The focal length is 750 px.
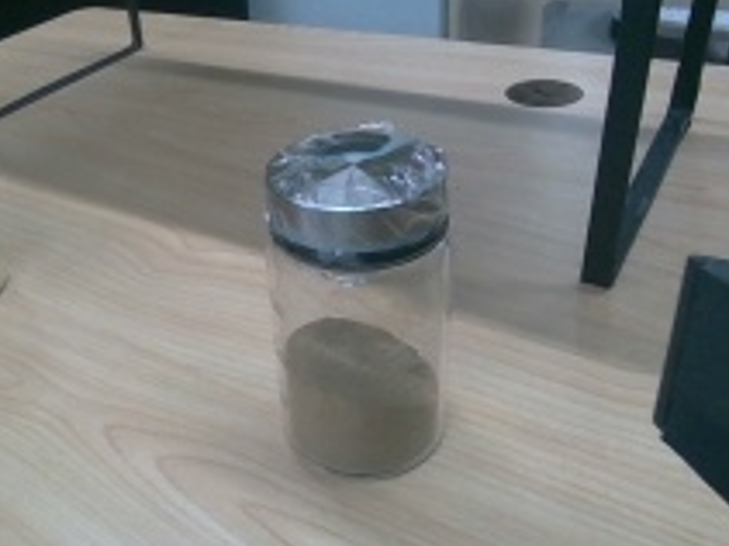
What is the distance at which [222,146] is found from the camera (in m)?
0.549

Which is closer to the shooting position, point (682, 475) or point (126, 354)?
point (682, 475)

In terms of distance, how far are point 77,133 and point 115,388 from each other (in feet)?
1.049

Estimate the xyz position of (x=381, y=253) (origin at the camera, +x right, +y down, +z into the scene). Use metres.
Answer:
(0.004, -0.006, 0.227)

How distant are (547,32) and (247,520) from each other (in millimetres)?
2322

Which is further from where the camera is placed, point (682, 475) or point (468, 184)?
point (468, 184)

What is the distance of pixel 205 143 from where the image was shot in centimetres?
55.3

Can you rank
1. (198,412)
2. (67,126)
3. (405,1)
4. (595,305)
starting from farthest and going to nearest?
(405,1) → (67,126) → (595,305) → (198,412)

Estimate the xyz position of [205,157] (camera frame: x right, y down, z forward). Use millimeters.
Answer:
(-116, -84, 535)

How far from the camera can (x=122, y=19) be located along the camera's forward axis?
0.845 meters

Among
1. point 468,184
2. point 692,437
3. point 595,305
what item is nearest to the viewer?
point 692,437

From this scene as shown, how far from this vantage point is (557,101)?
58.3cm

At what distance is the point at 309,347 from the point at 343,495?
2.60 inches

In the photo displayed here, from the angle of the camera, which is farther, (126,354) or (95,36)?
(95,36)

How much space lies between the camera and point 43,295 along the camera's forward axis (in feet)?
1.316

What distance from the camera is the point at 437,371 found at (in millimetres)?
276

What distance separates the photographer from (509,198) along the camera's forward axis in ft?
1.528

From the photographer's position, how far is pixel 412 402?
0.269 m

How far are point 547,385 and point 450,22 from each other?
1.635 m

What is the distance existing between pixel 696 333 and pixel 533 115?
49.6 centimetres

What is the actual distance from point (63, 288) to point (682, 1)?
1.534m

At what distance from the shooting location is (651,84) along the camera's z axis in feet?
1.958

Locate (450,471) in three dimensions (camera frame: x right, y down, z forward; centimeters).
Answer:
(3.0, 7.4, 29.4)
